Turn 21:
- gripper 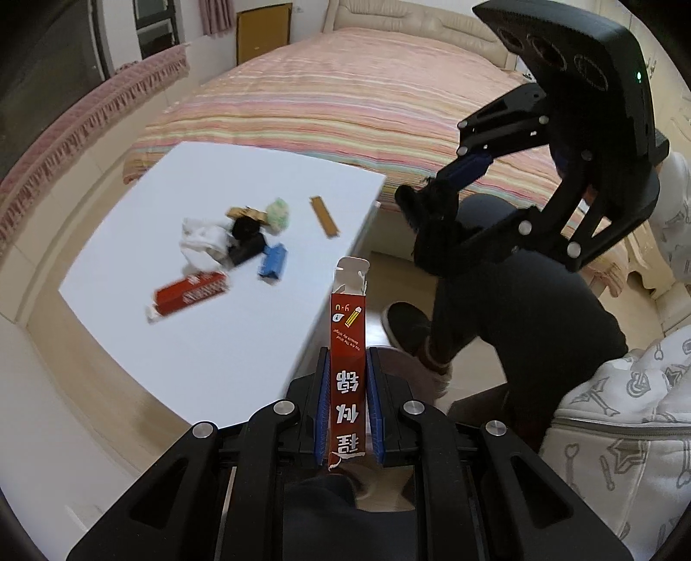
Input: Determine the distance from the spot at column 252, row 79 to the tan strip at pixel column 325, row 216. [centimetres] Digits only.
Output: 90.2
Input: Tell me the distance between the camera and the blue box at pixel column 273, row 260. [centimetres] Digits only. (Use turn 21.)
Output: 24.2
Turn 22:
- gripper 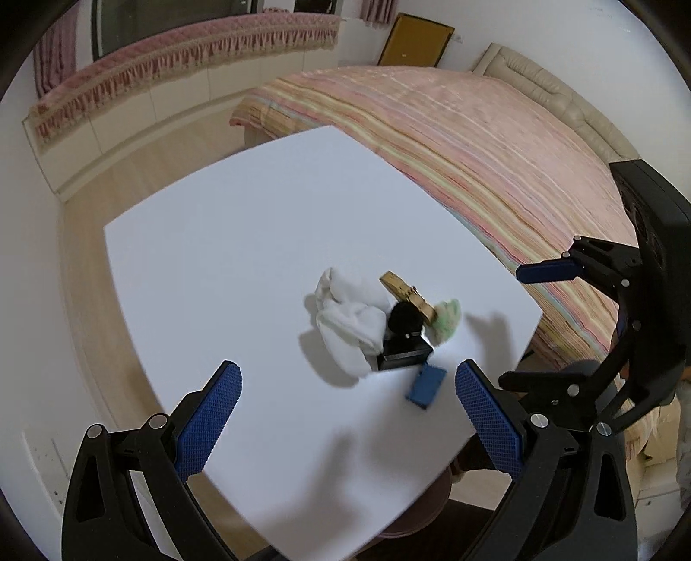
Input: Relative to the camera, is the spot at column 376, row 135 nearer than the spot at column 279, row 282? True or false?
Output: false
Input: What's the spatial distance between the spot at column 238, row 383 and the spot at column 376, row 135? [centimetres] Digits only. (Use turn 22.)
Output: 59.9
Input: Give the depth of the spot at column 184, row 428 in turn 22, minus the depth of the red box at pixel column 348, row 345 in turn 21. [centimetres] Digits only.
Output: -5.1
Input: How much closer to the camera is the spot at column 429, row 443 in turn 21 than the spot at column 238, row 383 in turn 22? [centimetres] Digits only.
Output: 4.2
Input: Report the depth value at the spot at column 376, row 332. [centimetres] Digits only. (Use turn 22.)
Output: 18.3
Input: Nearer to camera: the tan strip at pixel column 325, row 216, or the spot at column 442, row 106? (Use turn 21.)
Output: tan strip at pixel column 325, row 216
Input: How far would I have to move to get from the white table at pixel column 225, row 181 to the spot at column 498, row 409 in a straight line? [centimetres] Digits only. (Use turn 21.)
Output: 53.2
